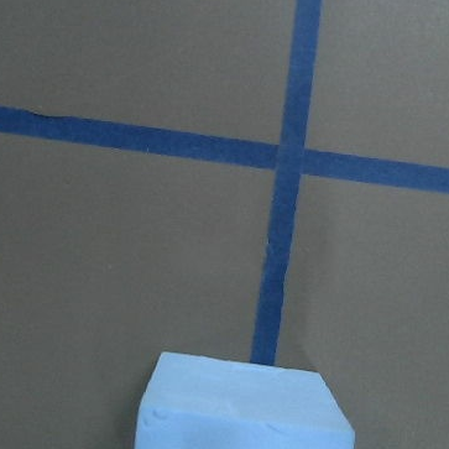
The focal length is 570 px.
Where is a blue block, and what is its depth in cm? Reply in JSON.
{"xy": [235, 436], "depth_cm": 15.7}
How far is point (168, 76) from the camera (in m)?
0.22
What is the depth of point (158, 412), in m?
0.16
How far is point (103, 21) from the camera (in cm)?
21.9
